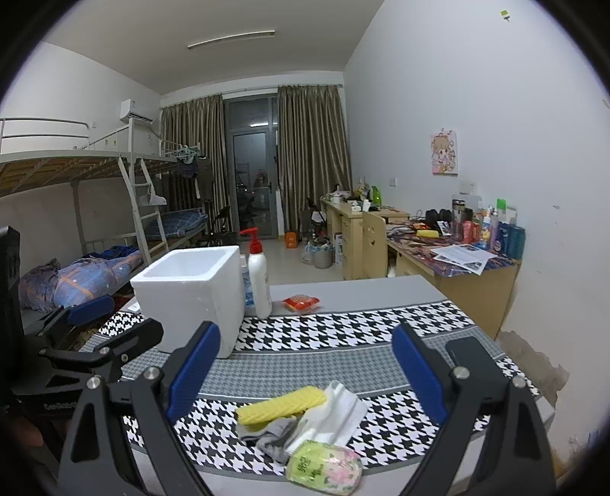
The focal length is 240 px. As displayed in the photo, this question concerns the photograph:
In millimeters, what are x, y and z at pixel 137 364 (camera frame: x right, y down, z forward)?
(-326, 203, 334)

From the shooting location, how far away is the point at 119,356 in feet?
0.299

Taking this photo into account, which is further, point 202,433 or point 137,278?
point 137,278

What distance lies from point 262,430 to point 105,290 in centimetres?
151.1

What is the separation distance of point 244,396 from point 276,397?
5.9cm

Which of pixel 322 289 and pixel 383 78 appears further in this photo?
pixel 383 78

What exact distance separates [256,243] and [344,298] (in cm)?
26.0

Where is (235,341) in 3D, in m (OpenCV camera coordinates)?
(-0.135, 0.156, 0.415)

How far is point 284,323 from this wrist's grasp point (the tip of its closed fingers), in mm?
375

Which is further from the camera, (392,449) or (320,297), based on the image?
(320,297)

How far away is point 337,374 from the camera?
0.340 metres

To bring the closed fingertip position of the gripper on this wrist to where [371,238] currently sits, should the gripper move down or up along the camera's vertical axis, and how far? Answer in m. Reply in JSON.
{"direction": "up", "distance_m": 0.159}

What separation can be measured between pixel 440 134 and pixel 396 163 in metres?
0.785

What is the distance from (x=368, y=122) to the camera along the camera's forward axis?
2552 millimetres

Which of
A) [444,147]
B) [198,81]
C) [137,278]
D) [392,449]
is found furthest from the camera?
[198,81]

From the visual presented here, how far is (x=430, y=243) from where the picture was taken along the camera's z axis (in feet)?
3.281

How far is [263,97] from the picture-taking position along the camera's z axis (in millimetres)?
3327

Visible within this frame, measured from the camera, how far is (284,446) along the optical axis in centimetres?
20.5

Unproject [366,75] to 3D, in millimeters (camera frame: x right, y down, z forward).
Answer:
(789, -2364, 2235)

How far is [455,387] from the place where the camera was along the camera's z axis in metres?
0.064

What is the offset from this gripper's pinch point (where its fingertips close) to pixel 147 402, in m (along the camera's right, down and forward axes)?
(-0.053, 0.010, -0.077)

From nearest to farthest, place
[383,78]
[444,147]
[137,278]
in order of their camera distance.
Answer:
[137,278] → [444,147] → [383,78]

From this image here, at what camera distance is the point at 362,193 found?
2.842 meters

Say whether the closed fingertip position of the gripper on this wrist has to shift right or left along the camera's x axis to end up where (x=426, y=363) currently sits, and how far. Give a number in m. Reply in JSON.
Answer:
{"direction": "right", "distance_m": 0.047}

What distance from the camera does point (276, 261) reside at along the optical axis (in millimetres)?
3074

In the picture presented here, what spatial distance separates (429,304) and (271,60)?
401.4 centimetres

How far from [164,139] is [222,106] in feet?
3.988
